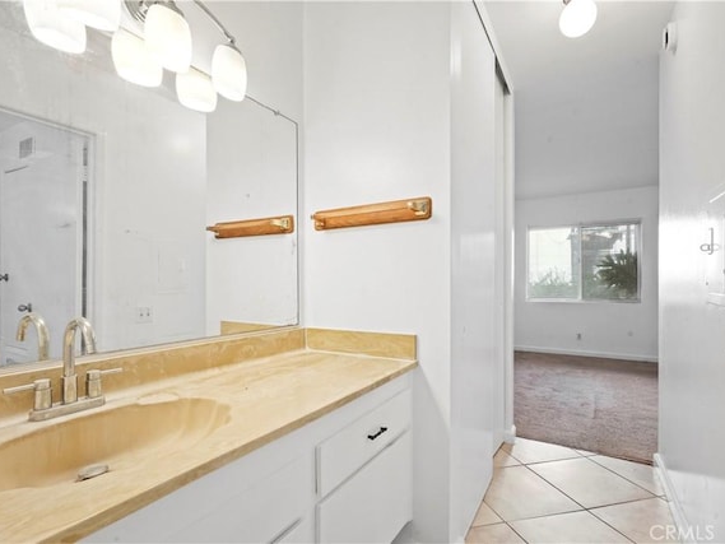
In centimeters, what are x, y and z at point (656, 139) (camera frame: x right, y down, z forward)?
(286, -129, 382)

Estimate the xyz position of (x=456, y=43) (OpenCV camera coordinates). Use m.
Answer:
(0.37, -0.91, 1.56)

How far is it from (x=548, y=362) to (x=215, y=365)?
5.25 m

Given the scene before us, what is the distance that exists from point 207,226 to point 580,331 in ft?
20.1

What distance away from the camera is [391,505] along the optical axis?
4.49ft

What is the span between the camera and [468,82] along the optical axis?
1.74 meters

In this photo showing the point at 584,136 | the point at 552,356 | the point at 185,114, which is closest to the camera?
the point at 185,114

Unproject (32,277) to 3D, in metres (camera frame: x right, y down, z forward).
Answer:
(-0.85, 0.01, 1.01)

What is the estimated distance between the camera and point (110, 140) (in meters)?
1.15

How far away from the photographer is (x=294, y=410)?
974mm

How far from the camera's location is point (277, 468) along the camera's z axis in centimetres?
88

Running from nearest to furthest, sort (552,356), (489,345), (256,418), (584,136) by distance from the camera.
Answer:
(256,418)
(489,345)
(584,136)
(552,356)

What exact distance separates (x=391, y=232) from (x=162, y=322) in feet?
2.98

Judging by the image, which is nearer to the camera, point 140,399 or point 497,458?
point 140,399

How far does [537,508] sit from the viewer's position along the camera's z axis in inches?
76.0

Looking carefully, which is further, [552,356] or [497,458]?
[552,356]

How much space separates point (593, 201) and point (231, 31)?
5.90 meters

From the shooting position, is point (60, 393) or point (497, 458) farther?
point (497, 458)

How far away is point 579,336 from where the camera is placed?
6045 mm

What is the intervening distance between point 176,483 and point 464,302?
4.14 feet

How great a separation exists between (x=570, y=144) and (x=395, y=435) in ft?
12.5

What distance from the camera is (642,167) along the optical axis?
4.66m

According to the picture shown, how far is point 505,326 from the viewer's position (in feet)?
8.91
